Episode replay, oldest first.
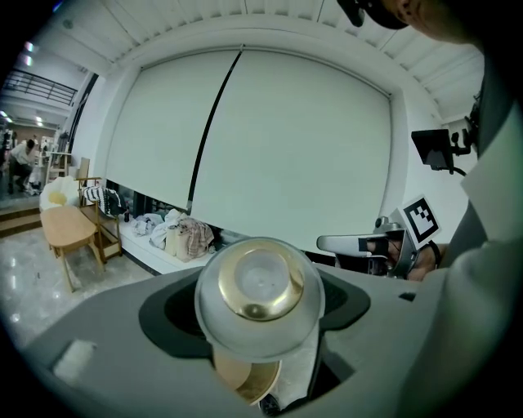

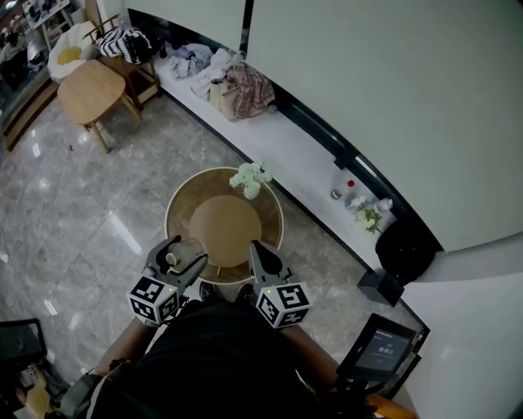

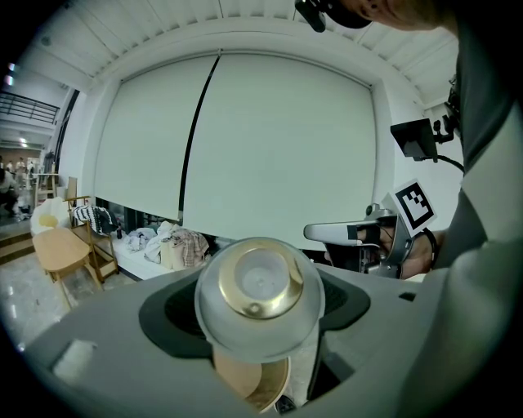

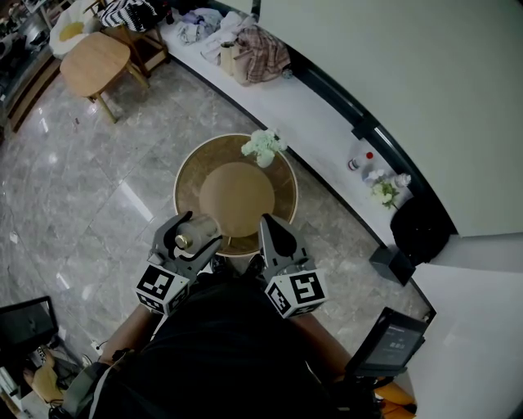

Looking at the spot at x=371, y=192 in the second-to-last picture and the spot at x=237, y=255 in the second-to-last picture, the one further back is the spot at x=371, y=192 in the second-to-last picture.
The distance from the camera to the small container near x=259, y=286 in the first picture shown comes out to 76 millimetres.
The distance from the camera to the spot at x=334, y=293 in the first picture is 65 millimetres.
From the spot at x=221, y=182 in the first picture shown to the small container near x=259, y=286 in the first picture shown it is 1010 millimetres.
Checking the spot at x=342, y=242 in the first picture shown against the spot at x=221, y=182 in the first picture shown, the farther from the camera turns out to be the spot at x=221, y=182 in the first picture shown.
